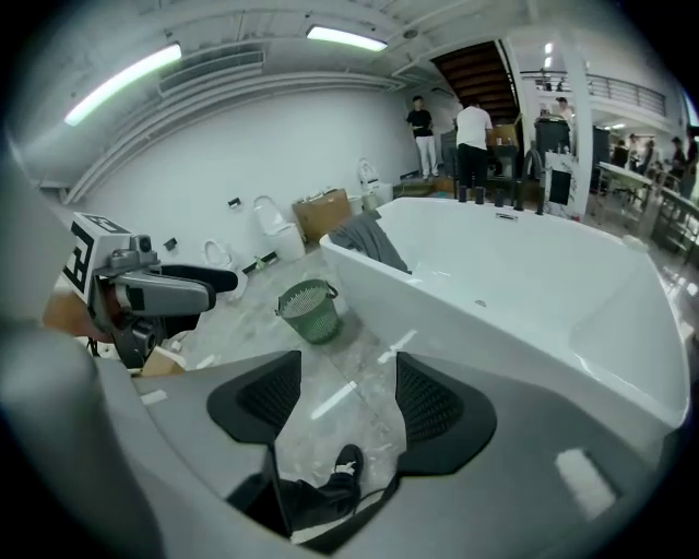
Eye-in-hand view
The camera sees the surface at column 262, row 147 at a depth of 1.9 m.
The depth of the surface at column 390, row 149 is 3.2 m.
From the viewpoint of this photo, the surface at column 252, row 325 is 1.4 m away.
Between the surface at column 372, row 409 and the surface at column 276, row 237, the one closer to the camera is the surface at column 372, row 409.
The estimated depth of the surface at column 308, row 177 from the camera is 2.5 m.
